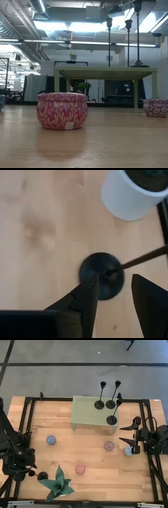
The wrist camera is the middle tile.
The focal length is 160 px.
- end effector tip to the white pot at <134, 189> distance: 0.144 m.
